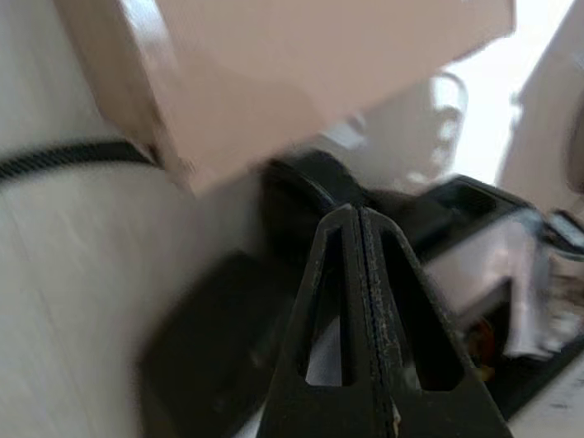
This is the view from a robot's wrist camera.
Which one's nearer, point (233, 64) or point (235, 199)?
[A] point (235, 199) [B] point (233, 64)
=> B
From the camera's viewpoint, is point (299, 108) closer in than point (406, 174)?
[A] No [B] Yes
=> B
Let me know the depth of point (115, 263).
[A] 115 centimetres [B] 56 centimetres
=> B
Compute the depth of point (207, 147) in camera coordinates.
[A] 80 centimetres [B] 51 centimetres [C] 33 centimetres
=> C
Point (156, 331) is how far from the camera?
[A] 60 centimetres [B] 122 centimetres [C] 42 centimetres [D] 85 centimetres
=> A
